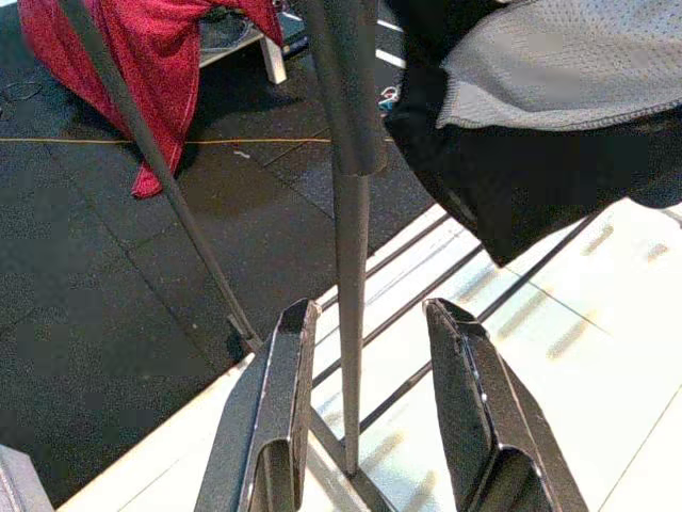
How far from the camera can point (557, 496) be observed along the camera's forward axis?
0.064 metres

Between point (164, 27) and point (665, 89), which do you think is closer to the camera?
point (665, 89)

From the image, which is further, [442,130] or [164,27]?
[164,27]

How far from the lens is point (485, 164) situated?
34.5 centimetres

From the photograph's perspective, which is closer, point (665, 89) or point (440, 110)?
point (665, 89)

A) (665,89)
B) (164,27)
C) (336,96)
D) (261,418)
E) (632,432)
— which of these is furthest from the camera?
(164,27)

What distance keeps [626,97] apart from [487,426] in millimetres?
256

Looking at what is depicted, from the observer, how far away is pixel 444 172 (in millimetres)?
378

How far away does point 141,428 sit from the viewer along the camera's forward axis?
843 mm

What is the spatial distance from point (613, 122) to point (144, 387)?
3.042 feet

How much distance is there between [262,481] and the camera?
6.6 cm

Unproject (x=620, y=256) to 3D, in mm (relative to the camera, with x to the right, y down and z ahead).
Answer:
(660, 5, 1025)

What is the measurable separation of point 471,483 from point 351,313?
0.215 meters

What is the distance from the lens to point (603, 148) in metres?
0.279

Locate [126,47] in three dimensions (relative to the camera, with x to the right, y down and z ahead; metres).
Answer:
(-0.539, -0.513, 1.068)

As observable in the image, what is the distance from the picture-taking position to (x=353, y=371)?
0.369m

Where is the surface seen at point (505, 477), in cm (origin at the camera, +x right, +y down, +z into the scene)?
(2.6, 3.6, 6.9)

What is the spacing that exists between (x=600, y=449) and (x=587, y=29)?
0.770m

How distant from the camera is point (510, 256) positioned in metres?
0.386

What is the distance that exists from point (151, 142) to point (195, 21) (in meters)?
0.789

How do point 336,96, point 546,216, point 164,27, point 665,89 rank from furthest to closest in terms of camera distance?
point 164,27 → point 546,216 → point 665,89 → point 336,96

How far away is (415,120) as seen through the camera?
37.2 cm

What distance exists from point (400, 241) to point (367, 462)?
51.8 cm
